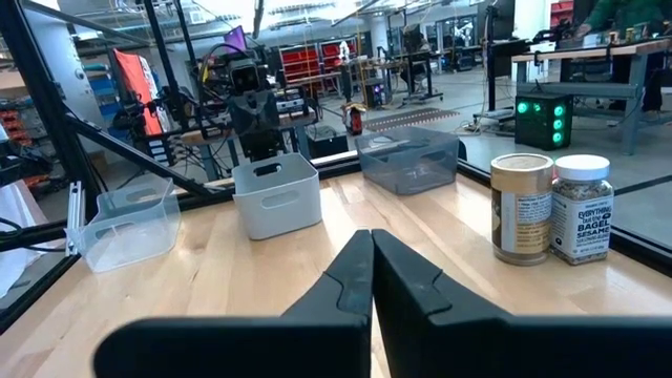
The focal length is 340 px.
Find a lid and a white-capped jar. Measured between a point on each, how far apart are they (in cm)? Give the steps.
Lid: pixel (578, 167), depth ≈ 32.6 cm
White-capped jar: pixel (582, 188), depth ≈ 33.2 cm
Difference across the image ≈ 2.2 cm
Depth difference = 33.2 - 32.6 = 0.6 cm
Straight-line distance = sqrt(difference across the image^2 + depth difference^2) = sqrt(2.2^2 + 0.6^2) = 2.3 cm
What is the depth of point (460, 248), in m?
0.41
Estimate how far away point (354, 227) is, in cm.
50.9
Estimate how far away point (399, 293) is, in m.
0.07
